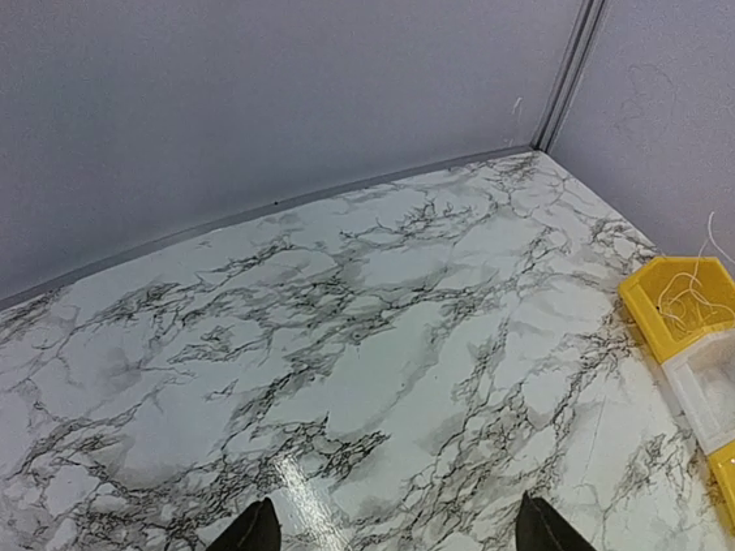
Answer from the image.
What's the distance from my viewpoint to the surface at 319,465?
A) 517mm B) 227mm C) 342mm

C

how far away is the yellow bin at 647,315 from the camera in this shot
A) 228mm B) 451mm C) 894mm D) 1772mm

B

Estimate how far from the lens the surface at 116,326 is.
A) 893mm B) 412mm C) 88mm D) 190mm

B

For this photo, is the surface at 534,31 or the surface at 663,425 closer to the camera?
A) the surface at 663,425 B) the surface at 534,31

A

How far do you reckon the surface at 534,31 is from the yellow bin at 647,315?
A) 474mm B) 337mm

A

Compare the surface at 274,171 with the surface at 151,451: which one is closer to the camera?
A) the surface at 274,171 B) the surface at 151,451

B

